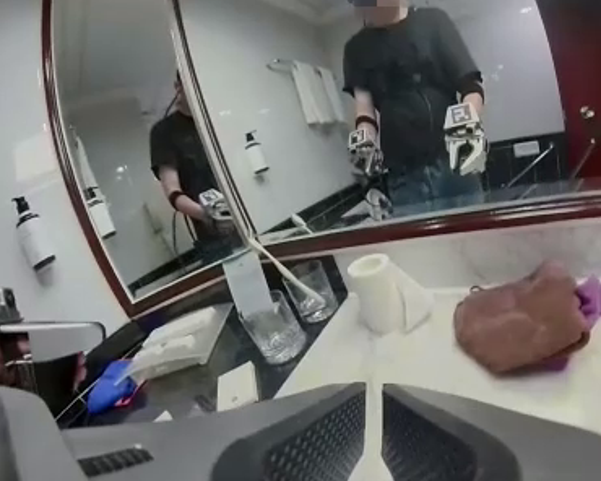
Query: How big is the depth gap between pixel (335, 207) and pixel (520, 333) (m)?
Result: 1.293
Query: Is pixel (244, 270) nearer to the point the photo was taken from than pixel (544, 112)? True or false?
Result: true
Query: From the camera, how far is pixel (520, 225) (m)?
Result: 0.242
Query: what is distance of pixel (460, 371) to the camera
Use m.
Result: 0.211
